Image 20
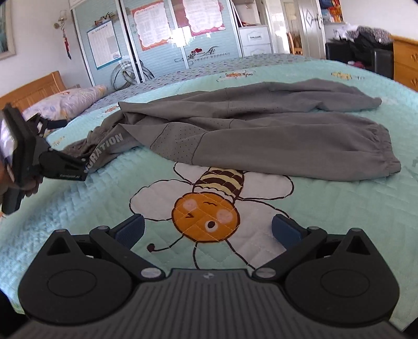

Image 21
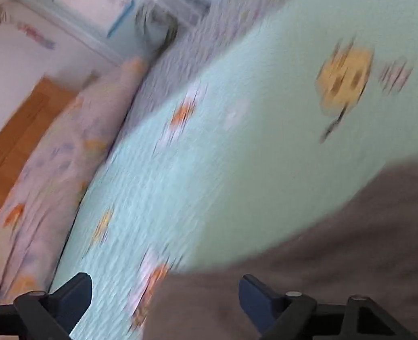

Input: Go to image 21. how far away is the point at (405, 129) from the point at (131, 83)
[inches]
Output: about 52.9 inches
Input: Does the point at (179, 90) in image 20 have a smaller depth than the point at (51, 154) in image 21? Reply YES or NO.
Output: YES
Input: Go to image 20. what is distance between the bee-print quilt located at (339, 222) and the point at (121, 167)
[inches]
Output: about 11.8 inches
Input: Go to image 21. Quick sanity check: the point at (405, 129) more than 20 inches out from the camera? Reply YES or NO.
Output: NO
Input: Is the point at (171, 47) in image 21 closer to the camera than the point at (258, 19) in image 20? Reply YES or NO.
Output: YES
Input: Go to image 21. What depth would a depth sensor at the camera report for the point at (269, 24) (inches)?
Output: about 22.6 inches
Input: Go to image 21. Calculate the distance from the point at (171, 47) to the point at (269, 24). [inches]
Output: about 39.3 inches
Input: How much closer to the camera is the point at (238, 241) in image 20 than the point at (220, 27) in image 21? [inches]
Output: 29.5 inches
